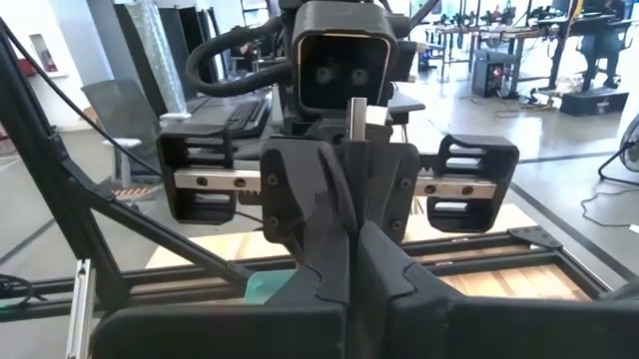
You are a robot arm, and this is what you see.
<question>Can you measure the silver plug seen at x=356, y=113 to the spot at x=31, y=309 (metres)? Reply in plain English.</question>
<answer>0.681 m or so.</answer>
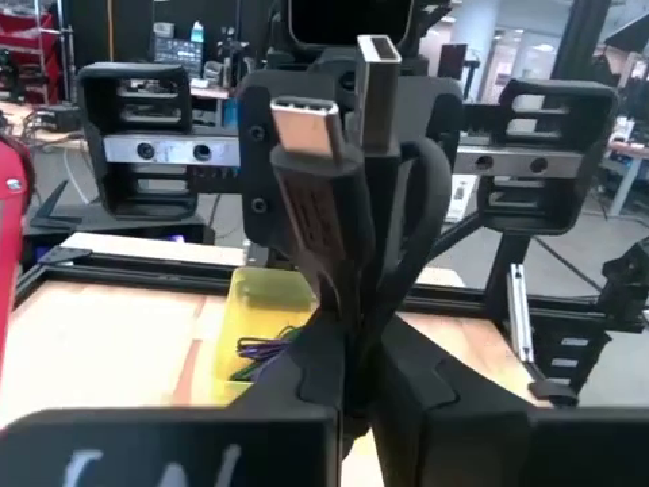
<question>Can you measure the spot at x=617, y=233 to the spot at x=334, y=149 (metres)? Reply in plain English.</question>
<answer>5.004 m or so.</answer>
